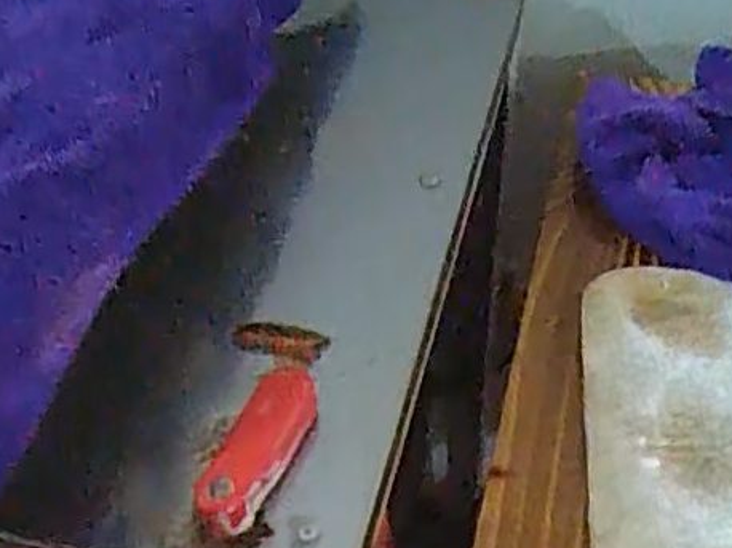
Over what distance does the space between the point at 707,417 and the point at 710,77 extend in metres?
0.248

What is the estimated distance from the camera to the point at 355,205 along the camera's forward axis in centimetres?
111.3

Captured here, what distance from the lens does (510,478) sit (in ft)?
1.432

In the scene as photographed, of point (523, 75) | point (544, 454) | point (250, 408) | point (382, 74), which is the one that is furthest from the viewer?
point (382, 74)

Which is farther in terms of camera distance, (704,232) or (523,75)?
(523,75)

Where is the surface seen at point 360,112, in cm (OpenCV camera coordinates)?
(-0.5, -15.5, 95.8)

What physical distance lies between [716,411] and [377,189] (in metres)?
0.692

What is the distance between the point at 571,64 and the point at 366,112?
282mm

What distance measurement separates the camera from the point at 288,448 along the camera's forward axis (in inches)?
14.71

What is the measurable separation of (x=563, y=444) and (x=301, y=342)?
0.427ft

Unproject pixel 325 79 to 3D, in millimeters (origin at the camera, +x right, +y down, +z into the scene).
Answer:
(-36, -171, 881)

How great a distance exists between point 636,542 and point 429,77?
533mm

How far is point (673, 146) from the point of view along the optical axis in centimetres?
54.3

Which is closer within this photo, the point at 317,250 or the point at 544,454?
the point at 544,454

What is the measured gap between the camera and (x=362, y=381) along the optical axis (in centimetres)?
132.1

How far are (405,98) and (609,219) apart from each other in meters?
0.388

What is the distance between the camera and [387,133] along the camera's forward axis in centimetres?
99.0

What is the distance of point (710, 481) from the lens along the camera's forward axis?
1.382ft

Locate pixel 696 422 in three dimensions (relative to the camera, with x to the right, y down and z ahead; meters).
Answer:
(0.150, 0.068, 0.445)

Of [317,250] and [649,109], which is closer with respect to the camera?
[649,109]

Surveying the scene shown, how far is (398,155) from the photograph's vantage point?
40.56 inches

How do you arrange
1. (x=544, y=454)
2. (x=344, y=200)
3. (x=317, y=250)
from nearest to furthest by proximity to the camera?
(x=544, y=454)
(x=344, y=200)
(x=317, y=250)

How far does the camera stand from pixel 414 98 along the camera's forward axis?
35.58 inches
